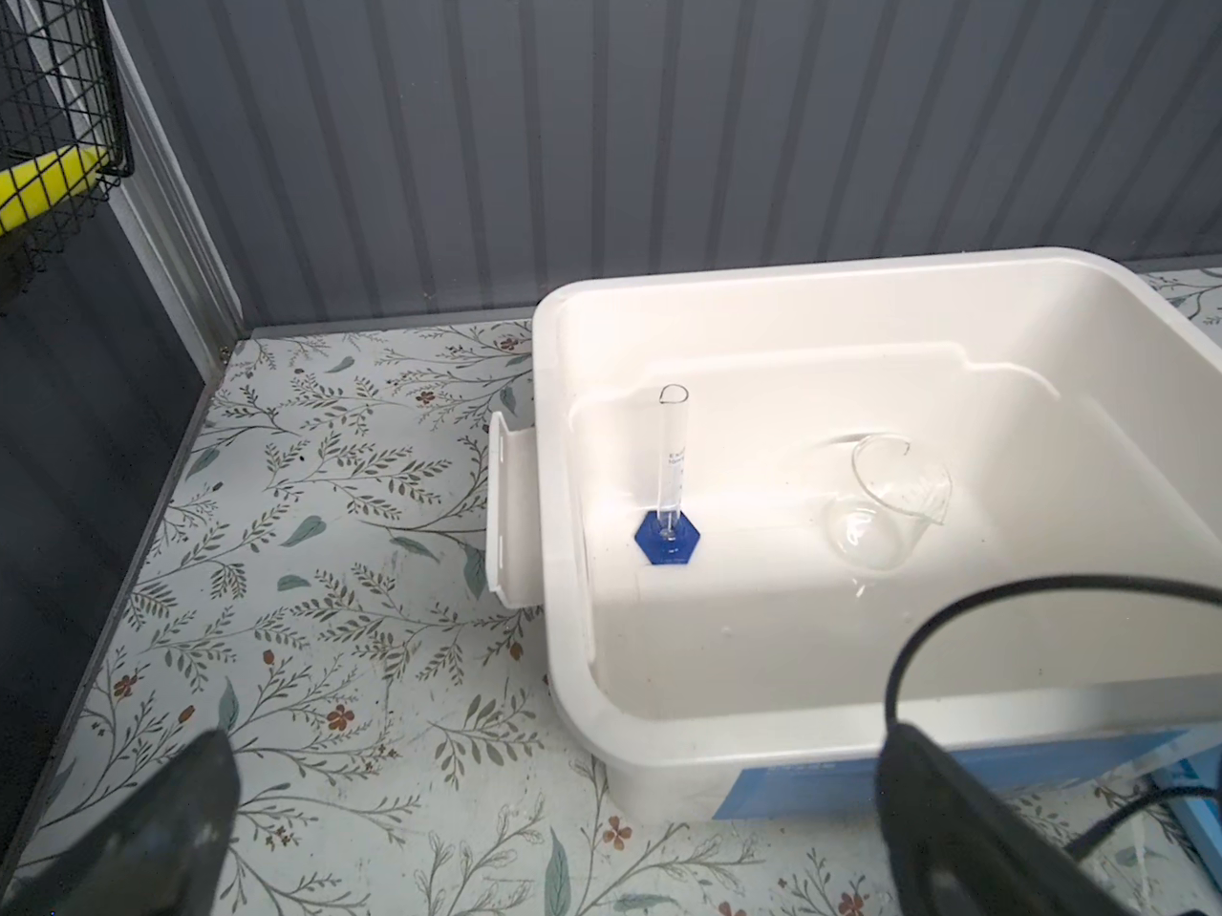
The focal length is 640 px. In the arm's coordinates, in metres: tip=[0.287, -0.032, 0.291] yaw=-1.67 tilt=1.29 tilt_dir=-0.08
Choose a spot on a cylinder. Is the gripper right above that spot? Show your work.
Cylinder: at (669, 479)
Spot straight below the gripper: below the image
Offset right in the image ≈ 0.064 m
Offset up in the image ≈ 0.226 m
Image right, in the arm's axes = (cos(yaw), sin(yaw)) = (cos(-1.67), sin(-1.67)) = (-0.099, -0.995)
Image up, in the arm's axes = (-sin(yaw), cos(yaw)) = (0.995, -0.099)
Move = offset right · image right + offset up · image up = 0.064 · (-0.099, -0.995) + 0.226 · (0.995, -0.099) = (0.219, -0.086) m
Goal = tip + move = (0.287, -0.032) + (0.219, -0.086) = (0.506, -0.118) m
Distance to move = √(0.219² + (-0.086)²) = 0.235 m
Lined up (within 0.02 m)? 0.235 ≥ 0.02, so no
